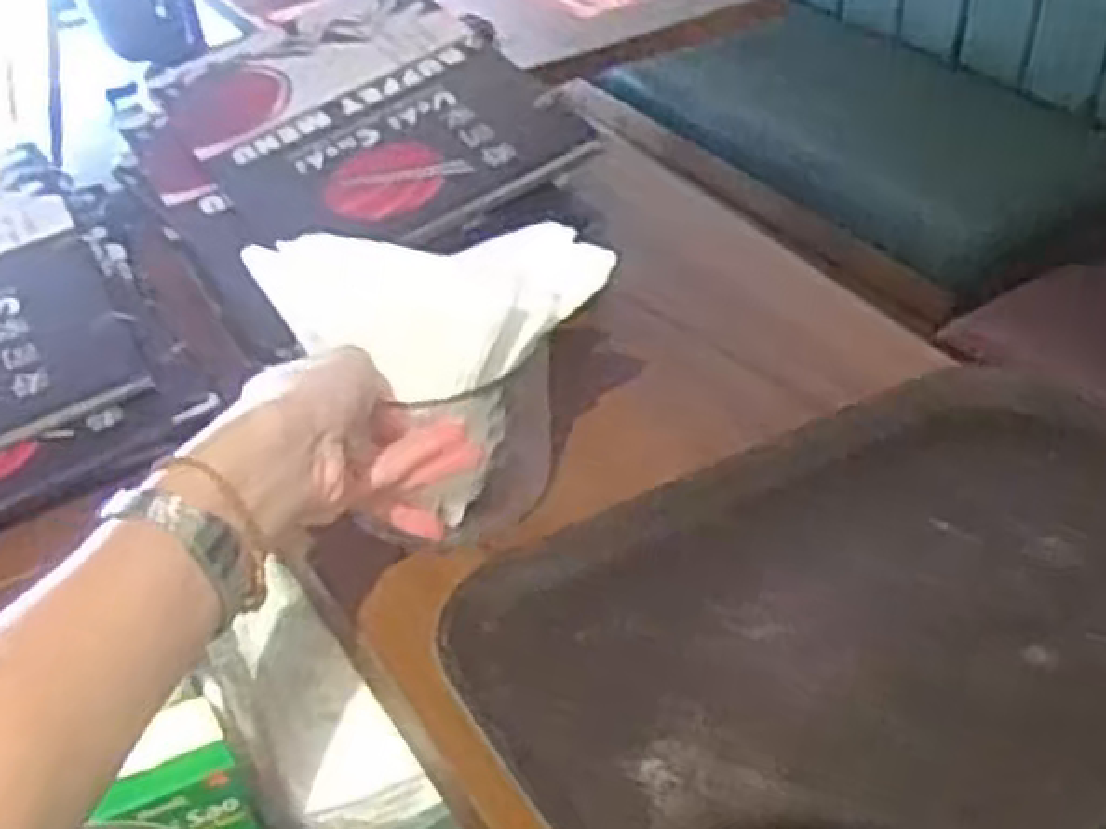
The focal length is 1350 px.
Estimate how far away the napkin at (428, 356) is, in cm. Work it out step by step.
Edges: (242, 259), (617, 259)
Actual size ~ 17.0 cm
Apparent size = 617 - 242 = 375 px
Distance = focal length * actual size / apparent size = 1350 * 17.0 / 375 = 61.2 cm
